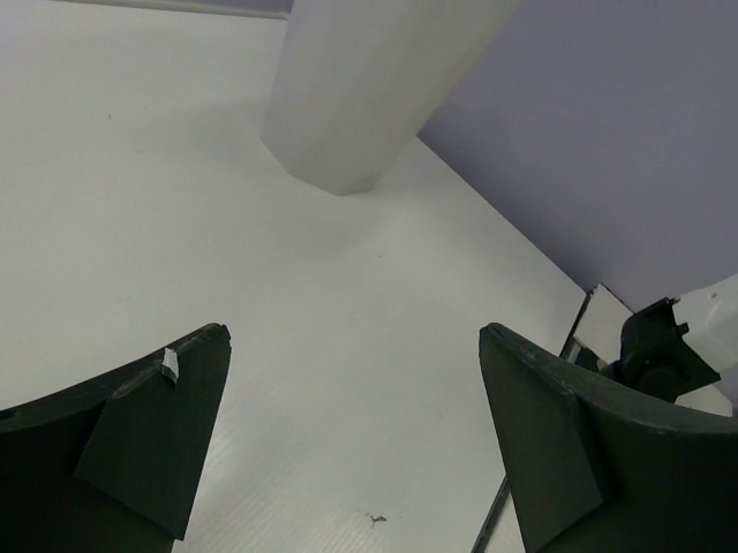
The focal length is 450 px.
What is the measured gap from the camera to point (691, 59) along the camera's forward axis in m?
0.574

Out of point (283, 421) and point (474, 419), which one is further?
point (474, 419)

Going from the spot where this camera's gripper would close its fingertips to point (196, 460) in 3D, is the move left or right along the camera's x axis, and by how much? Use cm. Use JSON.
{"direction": "left", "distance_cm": 4.2}

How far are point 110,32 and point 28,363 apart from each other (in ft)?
1.513

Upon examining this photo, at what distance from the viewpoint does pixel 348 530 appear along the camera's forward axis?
0.998ft

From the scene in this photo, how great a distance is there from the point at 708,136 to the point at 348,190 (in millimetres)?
487

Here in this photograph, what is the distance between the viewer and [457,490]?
367 mm

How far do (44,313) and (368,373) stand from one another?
24.6 cm

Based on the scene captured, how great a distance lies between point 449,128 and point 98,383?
774 mm

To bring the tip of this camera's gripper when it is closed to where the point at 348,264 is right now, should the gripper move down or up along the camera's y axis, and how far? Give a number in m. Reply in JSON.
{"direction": "up", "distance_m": 0.036}

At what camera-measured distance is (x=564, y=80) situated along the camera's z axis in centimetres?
66.1

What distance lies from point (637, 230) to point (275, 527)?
0.660m

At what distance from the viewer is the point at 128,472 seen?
8.8cm

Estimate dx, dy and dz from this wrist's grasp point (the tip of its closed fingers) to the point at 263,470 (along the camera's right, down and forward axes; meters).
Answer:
(-0.067, 0.110, 0.152)

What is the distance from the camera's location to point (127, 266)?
352mm

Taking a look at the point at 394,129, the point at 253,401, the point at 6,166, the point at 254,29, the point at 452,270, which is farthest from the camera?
the point at 254,29

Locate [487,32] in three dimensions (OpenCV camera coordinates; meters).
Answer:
(0.106, -0.230, 0.411)

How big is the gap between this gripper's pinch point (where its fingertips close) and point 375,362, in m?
0.268

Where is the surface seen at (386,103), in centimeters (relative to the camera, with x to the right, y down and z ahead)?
(1.4, -17.7, 44.2)

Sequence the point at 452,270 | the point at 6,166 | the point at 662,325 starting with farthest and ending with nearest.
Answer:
the point at 452,270, the point at 662,325, the point at 6,166

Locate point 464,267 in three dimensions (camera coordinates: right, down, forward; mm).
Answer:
(120, -20, 590)

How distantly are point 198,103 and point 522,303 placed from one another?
48.3cm

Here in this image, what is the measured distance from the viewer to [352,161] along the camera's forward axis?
500 millimetres

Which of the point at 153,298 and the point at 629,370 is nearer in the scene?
the point at 153,298

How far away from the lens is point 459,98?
75.4 cm

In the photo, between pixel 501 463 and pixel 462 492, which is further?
pixel 501 463

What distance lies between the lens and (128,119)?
0.463 m
